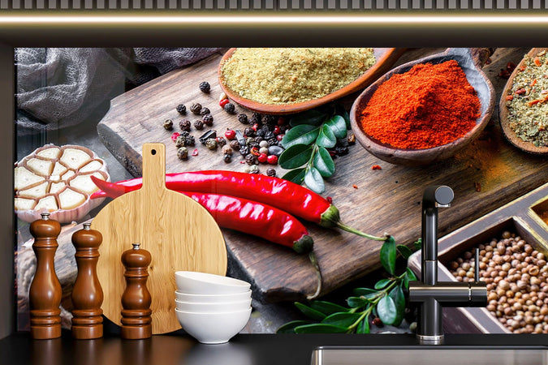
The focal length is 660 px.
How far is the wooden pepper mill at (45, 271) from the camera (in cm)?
160.3
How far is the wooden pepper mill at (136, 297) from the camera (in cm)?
160.4
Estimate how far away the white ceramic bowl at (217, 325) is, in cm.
154.7
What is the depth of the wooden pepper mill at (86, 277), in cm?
160.3
